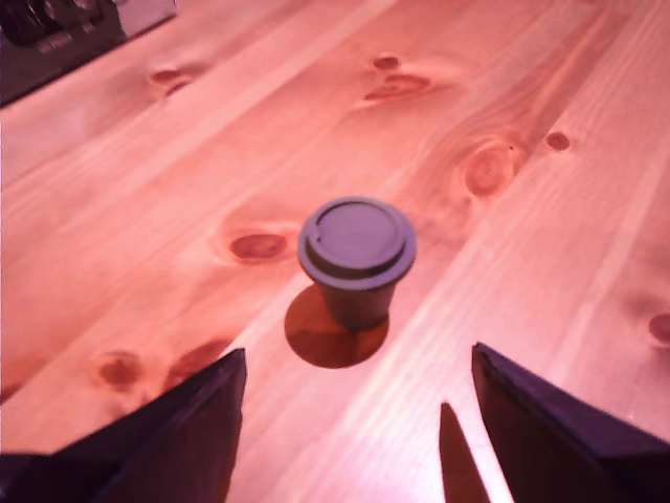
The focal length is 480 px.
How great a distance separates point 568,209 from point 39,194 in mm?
234

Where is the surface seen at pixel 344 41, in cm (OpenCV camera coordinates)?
(0.7, -13.0, 29.6)

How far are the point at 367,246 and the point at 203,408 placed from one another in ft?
0.205

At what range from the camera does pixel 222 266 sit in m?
0.189

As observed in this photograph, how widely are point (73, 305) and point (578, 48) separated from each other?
29.3 centimetres

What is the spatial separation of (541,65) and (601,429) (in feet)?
0.785

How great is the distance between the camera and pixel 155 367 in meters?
0.163

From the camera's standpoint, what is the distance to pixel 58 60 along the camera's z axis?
0.899 feet

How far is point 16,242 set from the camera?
7.94 inches

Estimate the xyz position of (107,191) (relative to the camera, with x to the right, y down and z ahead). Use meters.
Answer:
(-0.104, -0.028, 0.219)

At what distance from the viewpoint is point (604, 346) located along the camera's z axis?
160mm

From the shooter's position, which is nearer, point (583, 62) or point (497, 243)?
point (497, 243)

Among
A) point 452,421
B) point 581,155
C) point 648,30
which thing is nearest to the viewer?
point 452,421

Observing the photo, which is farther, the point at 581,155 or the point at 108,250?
the point at 581,155

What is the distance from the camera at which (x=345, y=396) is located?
0.501 ft

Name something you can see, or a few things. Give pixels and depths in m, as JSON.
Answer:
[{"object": "grey-purple coffee capsule", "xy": [356, 257], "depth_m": 0.136}, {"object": "wooden table", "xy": [158, 189], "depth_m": 0.219}]

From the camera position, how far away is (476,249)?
0.188m

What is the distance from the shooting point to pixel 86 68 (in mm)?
288
